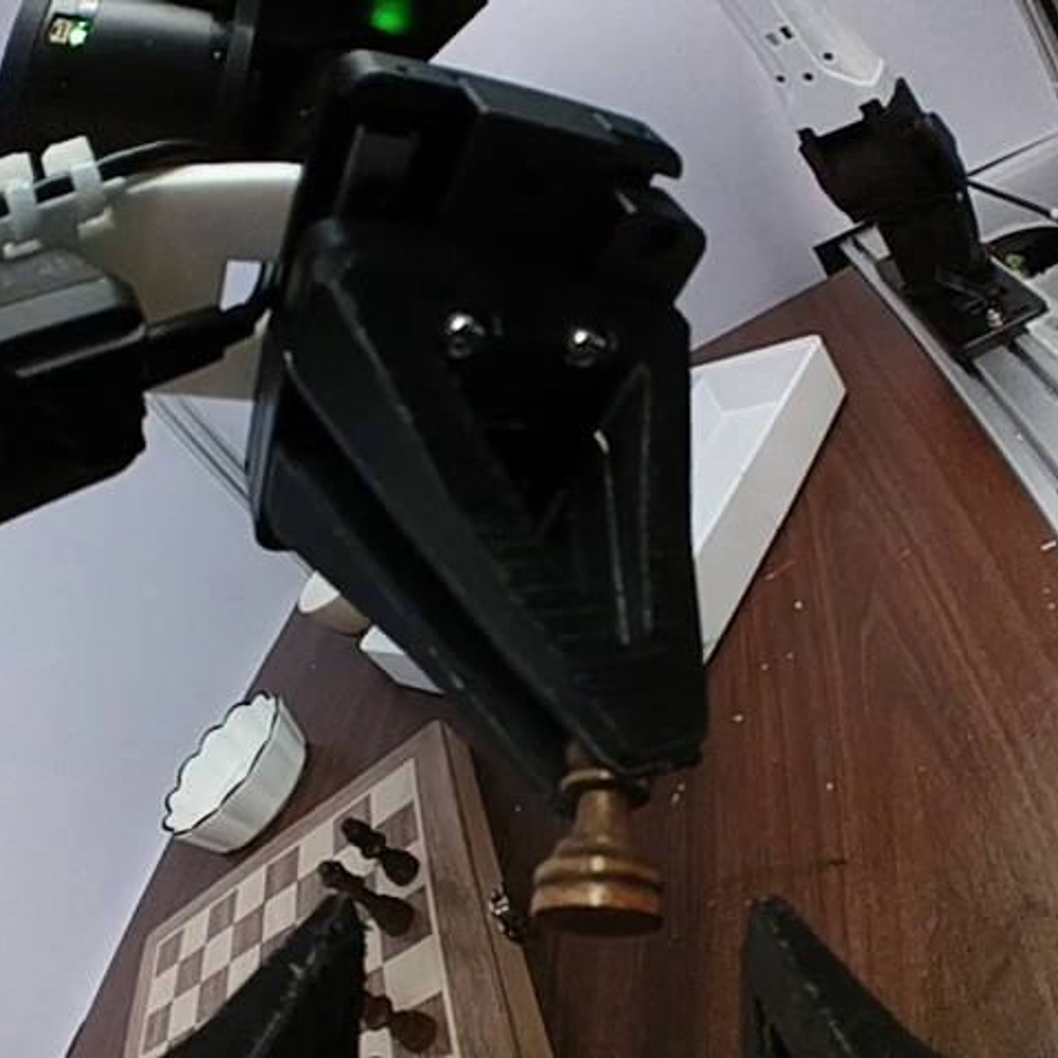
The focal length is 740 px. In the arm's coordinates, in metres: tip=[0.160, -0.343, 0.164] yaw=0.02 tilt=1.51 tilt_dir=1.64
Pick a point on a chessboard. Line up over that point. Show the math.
Chessboard: at (455, 970)
Where the gripper would land: below the image
Gap right in the image ≈ -0.138 m
Gap up in the image ≈ 0.092 m
Image right, in the arm's axes = (cos(yaw), sin(yaw)) = (cos(0.02), sin(0.02)) = (1.000, 0.020)
Image up, in the arm's axes = (-sin(yaw), cos(yaw)) = (-0.020, 1.000)
Move = gap right * image right + gap up * image up = -0.138 * (1.000, 0.020) + 0.092 * (-0.020, 1.000) = (-0.140, 0.089) m
New position = tip + move = (0.160, -0.343) + (-0.140, 0.089) = (0.020, -0.254) m
Length of the move = sqrt((-0.140)^2 + 0.089^2) = 0.166 m
Lined up to begin with (within 0.02 m)? 0.166 >= 0.02, so no
